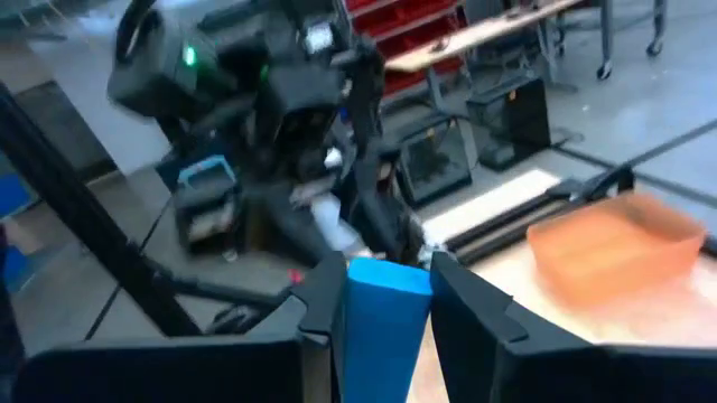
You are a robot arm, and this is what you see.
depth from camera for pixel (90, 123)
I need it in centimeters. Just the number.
462.8

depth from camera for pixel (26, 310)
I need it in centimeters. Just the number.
319.2

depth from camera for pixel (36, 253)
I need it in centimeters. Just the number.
380.1

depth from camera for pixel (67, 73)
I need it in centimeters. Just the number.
437.3

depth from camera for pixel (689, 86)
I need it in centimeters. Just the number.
258.5

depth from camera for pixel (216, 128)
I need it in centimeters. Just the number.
27.6

